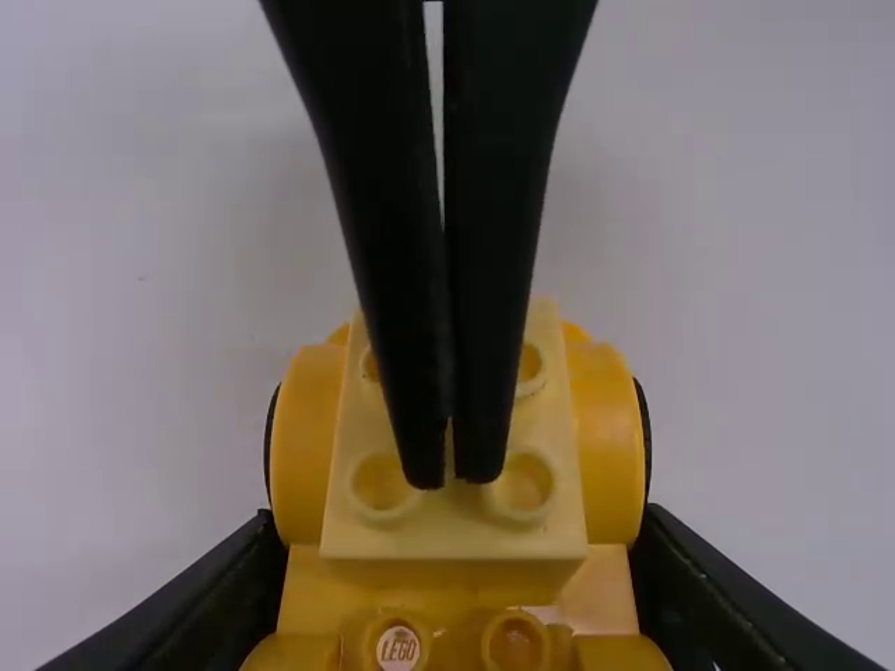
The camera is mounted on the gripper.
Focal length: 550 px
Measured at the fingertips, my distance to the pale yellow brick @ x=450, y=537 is 0.029 m.
